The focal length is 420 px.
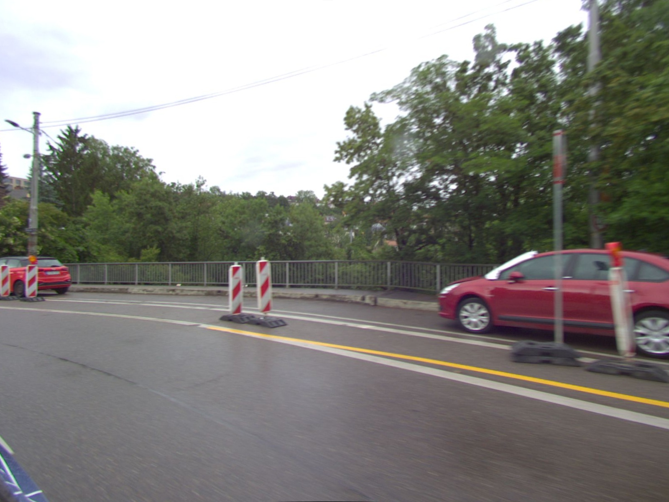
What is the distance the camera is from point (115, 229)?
37545mm

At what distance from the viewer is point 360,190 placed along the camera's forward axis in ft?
43.3

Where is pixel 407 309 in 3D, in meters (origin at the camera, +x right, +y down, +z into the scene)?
(1.79, 1.41, 10.30)

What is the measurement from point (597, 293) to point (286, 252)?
3580 cm

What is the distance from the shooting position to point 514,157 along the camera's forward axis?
1030cm

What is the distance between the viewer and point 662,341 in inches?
222

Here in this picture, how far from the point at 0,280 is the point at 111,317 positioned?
29.3 ft

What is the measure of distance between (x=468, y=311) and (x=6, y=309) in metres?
12.3

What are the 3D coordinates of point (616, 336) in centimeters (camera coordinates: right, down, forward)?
(416, 122, 620)

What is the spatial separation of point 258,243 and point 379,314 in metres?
31.6

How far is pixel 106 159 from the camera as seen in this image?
6592cm

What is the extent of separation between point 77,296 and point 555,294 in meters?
16.1

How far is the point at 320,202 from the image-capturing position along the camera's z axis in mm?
14481

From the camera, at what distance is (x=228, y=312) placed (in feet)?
33.5

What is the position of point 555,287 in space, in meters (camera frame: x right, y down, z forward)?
(3.41, 0.54, 6.48)

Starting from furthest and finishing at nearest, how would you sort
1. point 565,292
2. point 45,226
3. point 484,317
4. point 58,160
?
point 58,160 → point 45,226 → point 484,317 → point 565,292

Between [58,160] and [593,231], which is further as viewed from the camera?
[58,160]

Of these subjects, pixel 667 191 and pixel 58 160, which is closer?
pixel 667 191

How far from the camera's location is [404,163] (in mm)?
10781

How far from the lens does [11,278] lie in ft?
49.3

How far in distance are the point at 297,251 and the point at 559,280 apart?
117 ft

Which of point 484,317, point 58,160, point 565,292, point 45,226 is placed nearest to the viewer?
point 565,292

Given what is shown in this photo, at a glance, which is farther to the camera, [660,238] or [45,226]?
[45,226]
